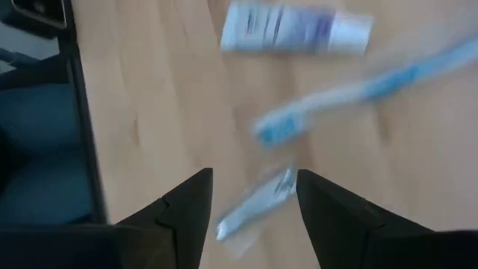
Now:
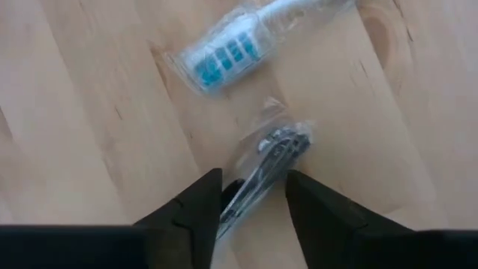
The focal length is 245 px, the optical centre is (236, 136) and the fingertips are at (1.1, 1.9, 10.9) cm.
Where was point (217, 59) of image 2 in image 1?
[274, 131]
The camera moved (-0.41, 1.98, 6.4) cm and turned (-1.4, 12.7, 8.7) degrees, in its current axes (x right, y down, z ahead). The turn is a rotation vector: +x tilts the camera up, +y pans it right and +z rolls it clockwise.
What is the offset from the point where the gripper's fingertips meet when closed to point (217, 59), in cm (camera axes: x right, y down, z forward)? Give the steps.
In image 1: (274, 131)
Lens distortion: small
Without the rotation = (274, 131) rotated by (1.4, -12.7, -8.7) degrees = (218, 124)
Shift in y = 124 - 59 = 65 px
Pixels from centre = 124 - 136 = -12 px
Depth = (focal length * move down - pixels from centre * move ahead) / shift = (245 * 1.98 - (-12) * 6.4) / 65 = (485.1 - (-76.8)) / 65 = 561.9 / 65 = 8.6 cm
Right of the camera = (x - centre x) * depth / focal length = (217 - 236) * 8.6 / 245 = -0.7 cm
Down from the camera = (y - centre y) * depth / focal length = (59 - 136) * 8.6 / 245 = -2.7 cm
From the fingertips = (right, down, depth) - fingertips = (-0.7, -2.7, 8.6) - (1.1, 1.9, 10.9) = (-1.8, -4.6, -2.3) cm
If I closed now, would that point be between the fingertips? no
